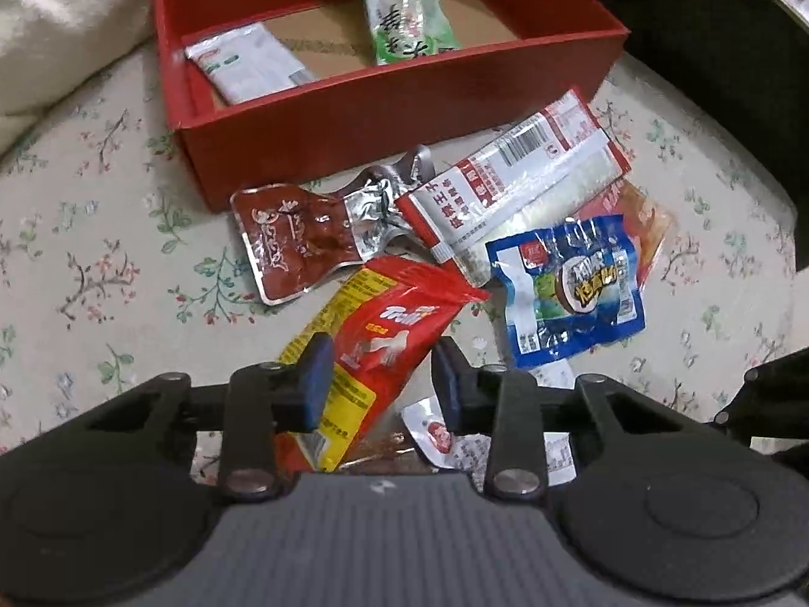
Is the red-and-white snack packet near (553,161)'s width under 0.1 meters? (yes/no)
Yes
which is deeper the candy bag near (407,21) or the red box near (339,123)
The candy bag
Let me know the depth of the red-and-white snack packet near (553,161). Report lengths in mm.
Around 234 millimeters
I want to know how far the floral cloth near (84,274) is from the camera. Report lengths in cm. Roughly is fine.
Around 21 centimeters
